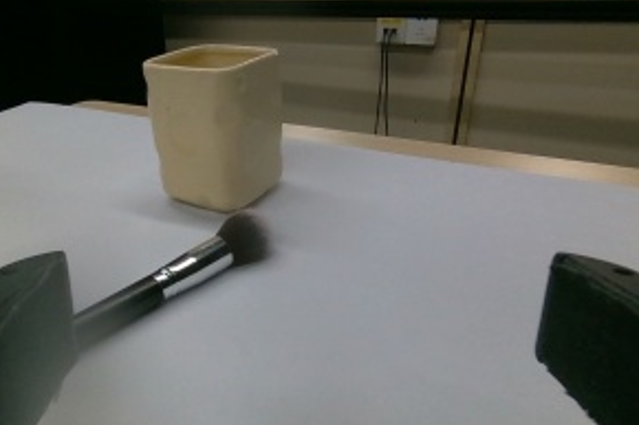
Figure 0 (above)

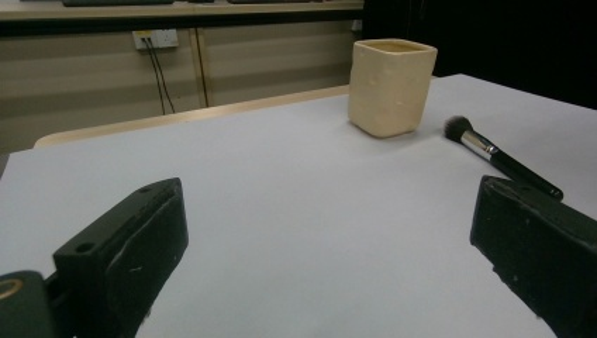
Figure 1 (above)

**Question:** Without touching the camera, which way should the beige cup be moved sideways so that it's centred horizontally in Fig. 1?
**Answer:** left

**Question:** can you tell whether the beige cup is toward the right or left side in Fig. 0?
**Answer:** left

